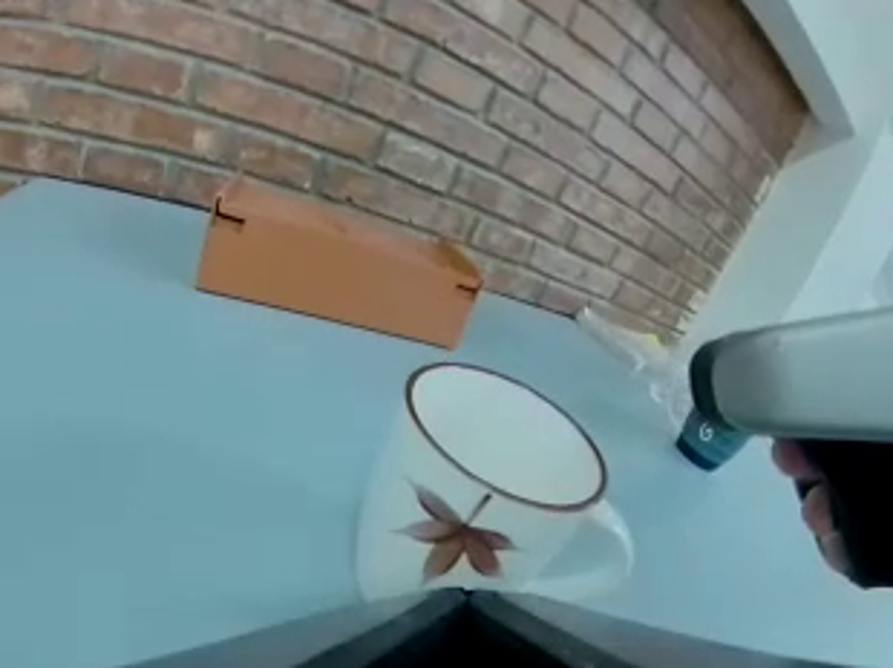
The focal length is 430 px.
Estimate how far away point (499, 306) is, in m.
0.646
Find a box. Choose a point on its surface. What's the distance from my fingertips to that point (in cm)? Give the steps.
Where the fingertips would meet: at (480, 583), depth ≈ 11.0 cm
Box: at (335, 263), depth ≈ 33.9 cm
Ahead = object depth - fingertip depth = 33.9 - 11.0 = 22.9 cm
Right of the fingertips ≈ -10.2 cm
Down from the fingertips ≈ -15.2 cm
Total distance = sqrt(ahead^2 + right^2 + down^2) = sqrt(22.9^2 + (-10.2)^2 + (-15.2)^2) = 29.3 cm
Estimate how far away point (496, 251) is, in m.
0.673
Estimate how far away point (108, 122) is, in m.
0.374
